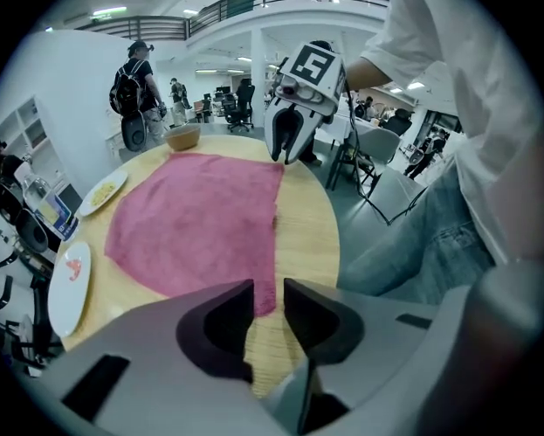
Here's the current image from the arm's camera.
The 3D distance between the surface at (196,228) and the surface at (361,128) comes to 131.7cm.
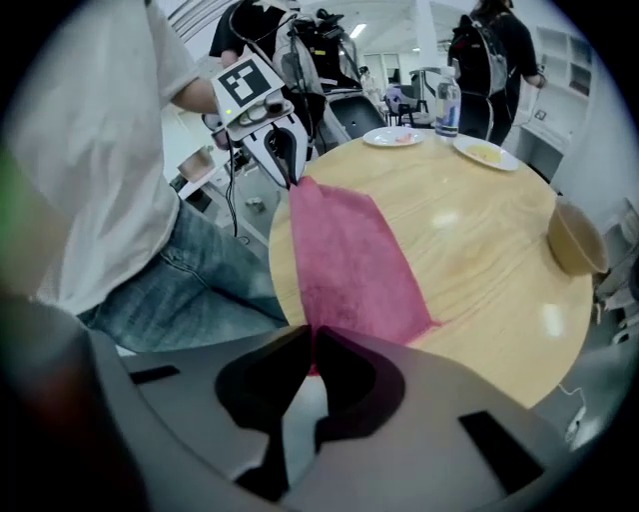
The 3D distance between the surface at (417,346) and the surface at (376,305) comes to 5.2cm.
